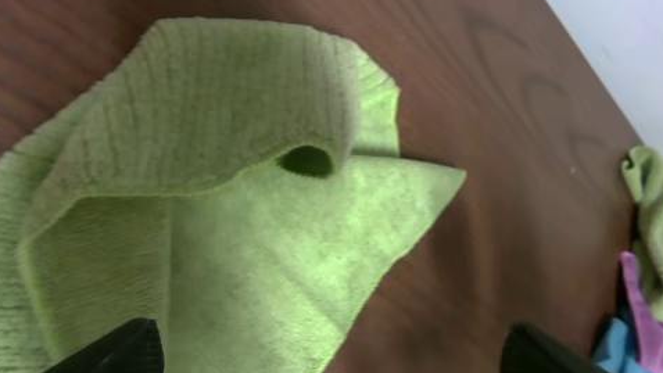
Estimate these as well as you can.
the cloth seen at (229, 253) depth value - 0.222 m
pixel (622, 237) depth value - 0.555 m
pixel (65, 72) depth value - 0.178 m
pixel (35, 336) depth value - 0.170 m
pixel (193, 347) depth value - 0.209 m
